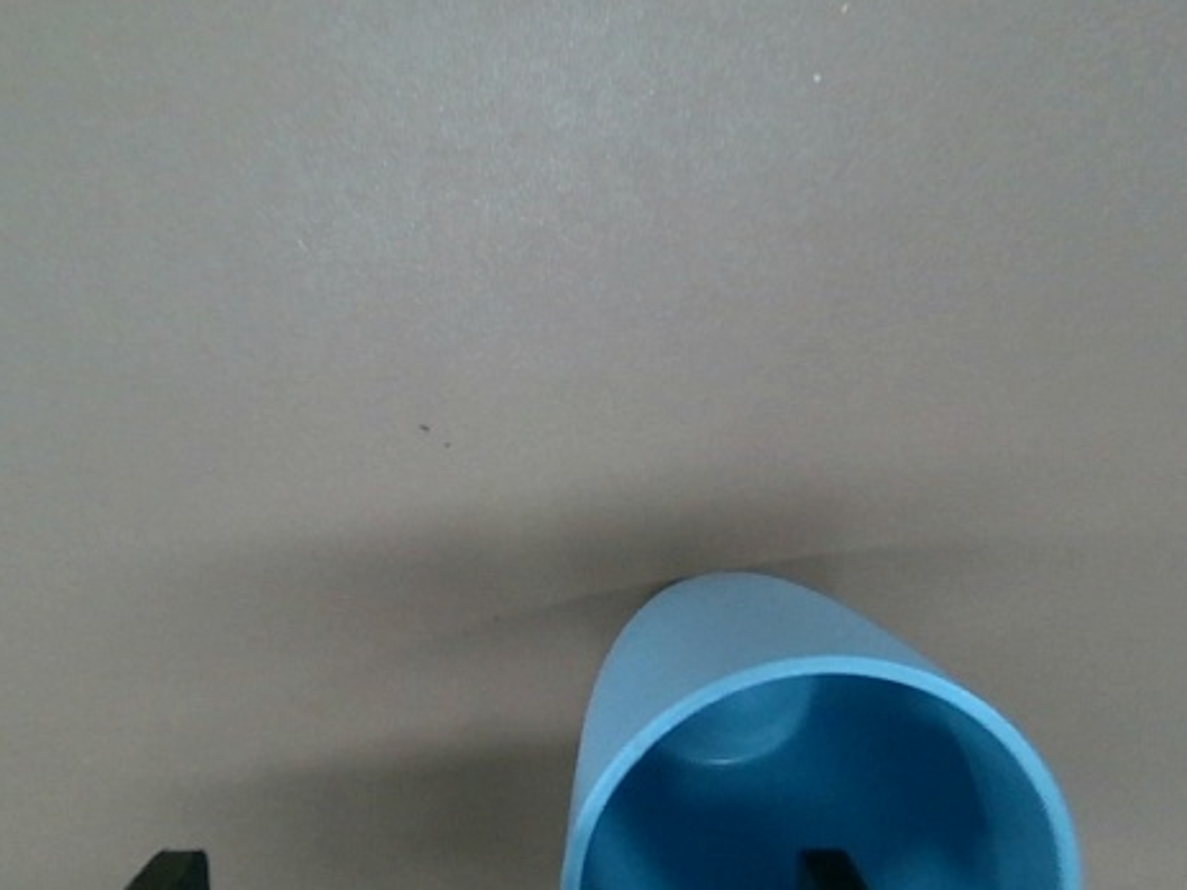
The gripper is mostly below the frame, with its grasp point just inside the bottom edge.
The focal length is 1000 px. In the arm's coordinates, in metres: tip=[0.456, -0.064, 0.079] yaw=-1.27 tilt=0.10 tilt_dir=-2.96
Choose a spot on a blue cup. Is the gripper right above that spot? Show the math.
Blue cup: at (761, 727)
Where the gripper would land: (530, 686)
Gap right in the image ~ 0.055 m
Gap up in the image ~ -0.008 m
Image right, in the arm's axes = (cos(yaw), sin(yaw)) = (cos(-1.27), sin(-1.27)) = (0.296, -0.955)
Image up, in the arm's axes = (-sin(yaw), cos(yaw)) = (0.955, 0.296)
Move = gap right * image right + gap up * image up = 0.055 * (0.296, -0.955) + (-0.008) * (0.955, 0.296) = (0.009, -0.055) m
Target = tip + move = (0.456, -0.064) + (0.009, -0.055) = (0.465, -0.119) m
Distance to move = sqrt(0.009**2 + (-0.055)**2) = 0.056 m
Lined up (within 0.02 m)? 0.056 >= 0.02, so no
